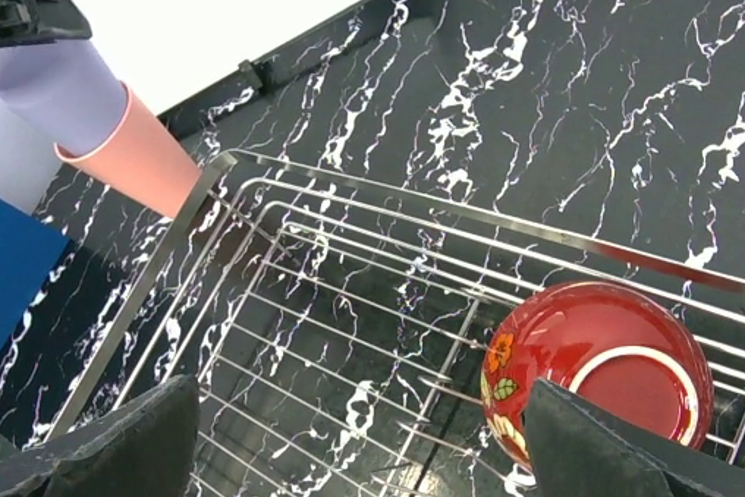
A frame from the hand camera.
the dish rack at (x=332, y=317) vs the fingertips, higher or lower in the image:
higher
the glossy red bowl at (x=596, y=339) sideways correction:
right by 4 inches
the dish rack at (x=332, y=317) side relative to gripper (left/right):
left
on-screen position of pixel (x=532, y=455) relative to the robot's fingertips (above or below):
below
